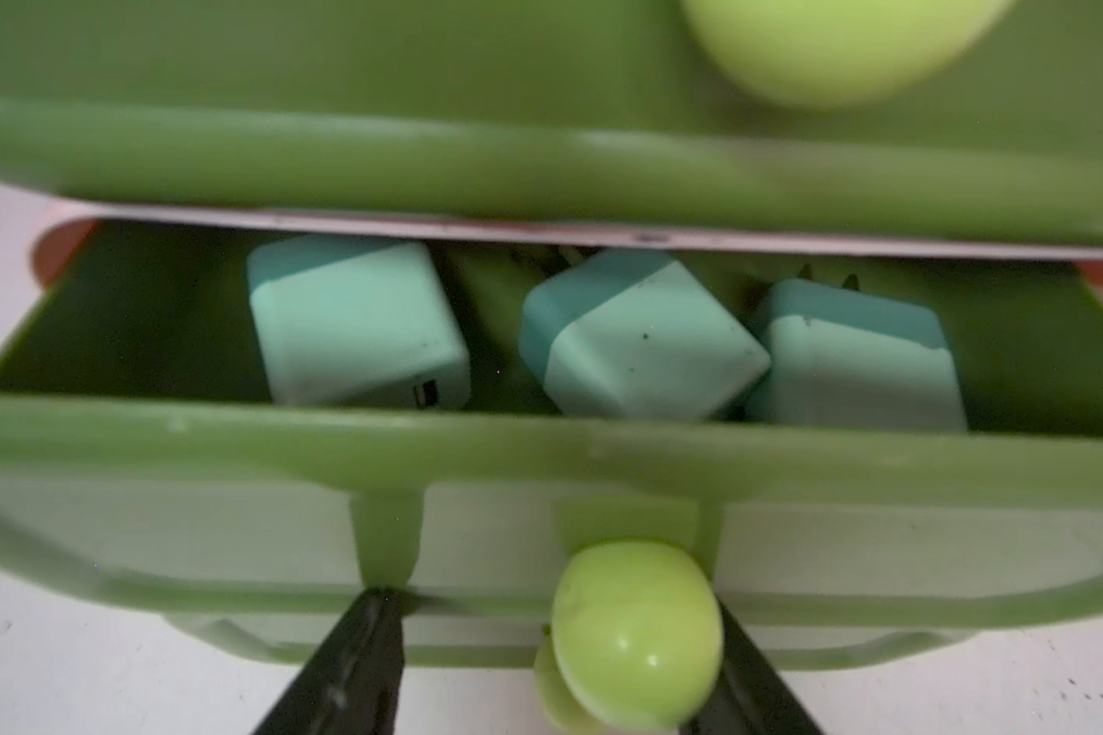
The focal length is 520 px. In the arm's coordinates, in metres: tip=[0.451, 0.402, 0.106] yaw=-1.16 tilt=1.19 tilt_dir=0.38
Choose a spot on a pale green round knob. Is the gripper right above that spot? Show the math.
Pale green round knob: pixel (634, 617)
Spot straight below the gripper: (553, 621)
Offset right in the picture ≈ 0.008 m
Offset up in the picture ≈ -0.006 m
Picture right, in the arm's axes = (cos(yaw), sin(yaw)) = (cos(-1.16), sin(-1.16)) = (0.399, -0.917)
Picture up, in the arm's axes = (-sin(yaw), cos(yaw)) = (0.917, 0.399)
Move = offset right * picture right + offset up * picture up = 0.008 * (0.399, -0.917) + (-0.006) * (0.917, 0.399) = (-0.002, -0.010) m
New position = tip + move = (0.451, 0.402) + (-0.002, -0.010) = (0.449, 0.392) m
Distance to move = sqrt((-0.002)^2 + (-0.010)^2) = 0.010 m
Lined up (within 0.02 m)? 0.010 < 0.02, so yes
